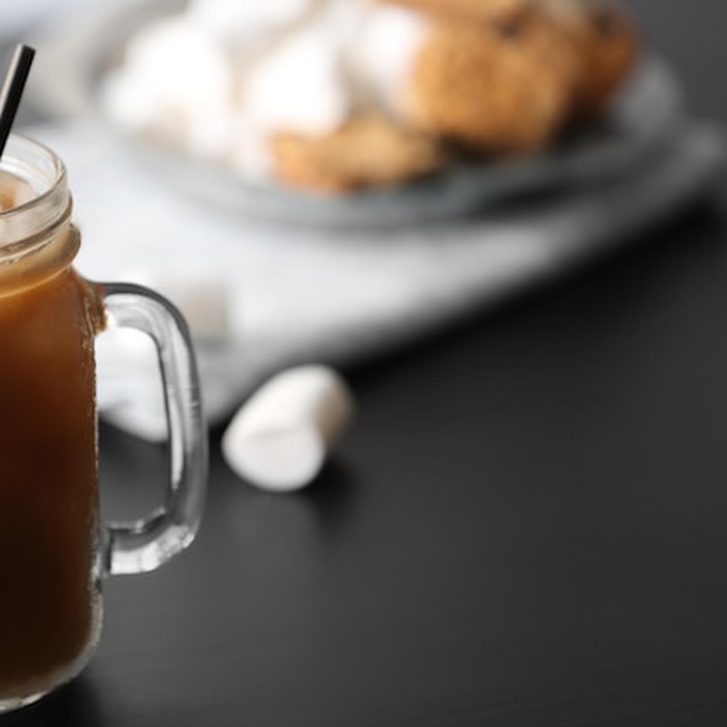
Which is farther from the spot the photo was taken from, the cookie at (354, 156) or the black drinking straw?
cookie
Please tell me how long the cookie at (354, 156) is. (in cm)
5.7
